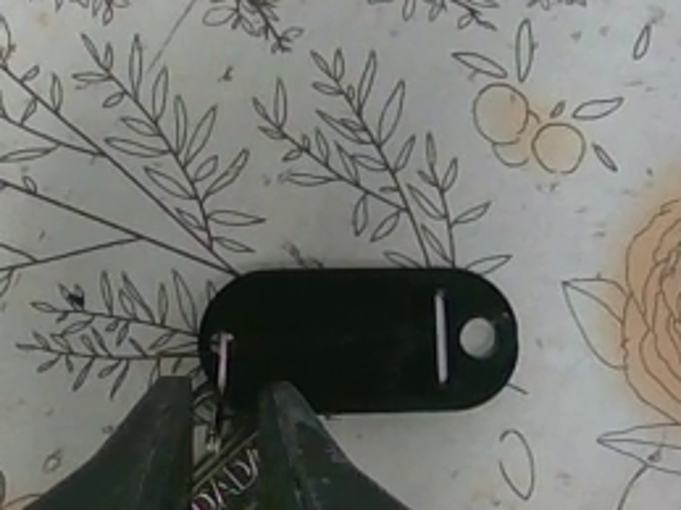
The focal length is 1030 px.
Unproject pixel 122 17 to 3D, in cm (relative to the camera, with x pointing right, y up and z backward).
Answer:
(-3.4, 3.7, -15.7)

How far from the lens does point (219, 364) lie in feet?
0.495

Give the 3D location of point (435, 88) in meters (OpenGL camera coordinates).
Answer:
(0.014, 0.026, -0.163)

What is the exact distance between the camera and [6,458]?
0.150 meters

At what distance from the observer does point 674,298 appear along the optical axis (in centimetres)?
16.6

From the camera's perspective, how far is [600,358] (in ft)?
0.538

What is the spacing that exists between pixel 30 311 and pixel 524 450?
0.079 meters

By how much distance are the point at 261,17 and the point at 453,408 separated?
0.067 metres

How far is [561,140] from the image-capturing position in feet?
0.542

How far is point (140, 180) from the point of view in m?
0.156

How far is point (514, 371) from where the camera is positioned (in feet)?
0.532

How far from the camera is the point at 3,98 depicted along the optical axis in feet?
0.504

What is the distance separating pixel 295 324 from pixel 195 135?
0.033m

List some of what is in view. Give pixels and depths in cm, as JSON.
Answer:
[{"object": "black-headed key", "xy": [356, 343], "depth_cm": 15.5}]

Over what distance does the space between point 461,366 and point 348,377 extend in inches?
0.68
